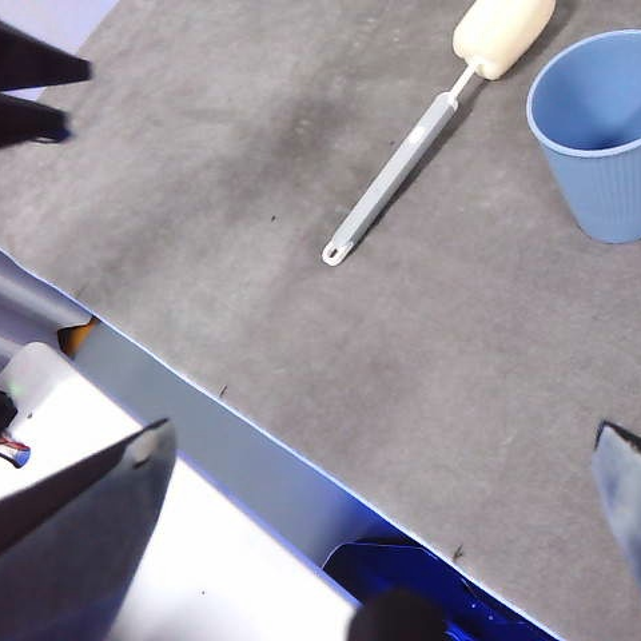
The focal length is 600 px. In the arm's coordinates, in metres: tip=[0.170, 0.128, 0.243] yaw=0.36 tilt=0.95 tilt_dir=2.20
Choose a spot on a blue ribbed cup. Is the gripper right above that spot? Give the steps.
Blue ribbed cup: pixel (608, 103)
Going straight down, the gripper lands at: (535, 576)
Offset right in the picture ≈ 0.082 m
Offset up in the picture ≈ 0.241 m
Picture right, in the arm's axes = (cos(yaw), sin(yaw)) = (cos(0.36), sin(0.36)) = (0.936, 0.352)
Picture up, in the arm's axes = (-sin(yaw), cos(yaw)) = (-0.352, 0.936)
Move = offset right × picture right + offset up × picture up = 0.082 × (0.936, 0.352) + 0.241 × (-0.352, 0.936) = (-0.008, 0.254) m
New position = tip + move = (0.170, 0.128) + (-0.008, 0.254) = (0.162, 0.382) m
Length of the move = √((-0.008)² + 0.254²) = 0.254 m
Lined up (within 0.02 m)? 0.254 ≥ 0.02, so no
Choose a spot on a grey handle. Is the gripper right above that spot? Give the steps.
Grey handle: pixel (445, 106)
Going straight down, the gripper lands at: (535, 576)
Offset right in the picture ≈ -0.025 m
Offset up in the picture ≈ 0.335 m
Picture right, in the arm's axes = (cos(yaw), sin(yaw)) = (cos(0.36), sin(0.36)) = (0.936, 0.352)
Picture up, in the arm's axes = (-sin(yaw), cos(yaw)) = (-0.352, 0.936)
Move = offset right × picture right + offset up × picture up = -0.025 × (0.936, 0.352) + 0.335 × (-0.352, 0.936) = (-0.141, 0.305) m
New position = tip + move = (0.170, 0.128) + (-0.141, 0.305) = (0.029, 0.433) m
Length of the move = √((-0.141)² + 0.305²) = 0.336 m
Lined up (within 0.02 m)? 0.336 ≥ 0.02, so no
